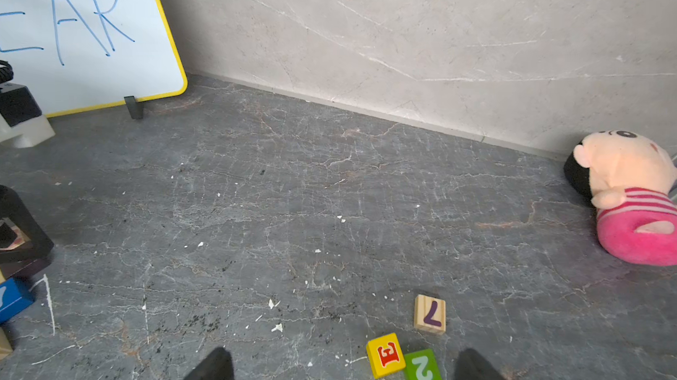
### In which direction, rightward or leftward from the camera, would a sideways sweep of the blue block at (18,297) bring it into contact with the bare wooden block at (429,308)?
(a) leftward (b) rightward
b

### Which sits closer to the frame's left border: the green block at (424,378) or the blue block at (18,297)?
(a) the blue block (b) the green block
a

### If y increases upward from the bottom of the image, is the y of the green block at (424,378) minus the y of the bare wooden block at (429,308) negative or positive?
(a) positive (b) negative
b

### Suppose the image is rotated 180 degrees. Which of the blue block at (18,297) or the green block at (424,378) would end up nearer the bottom edge?
(a) the green block (b) the blue block
b

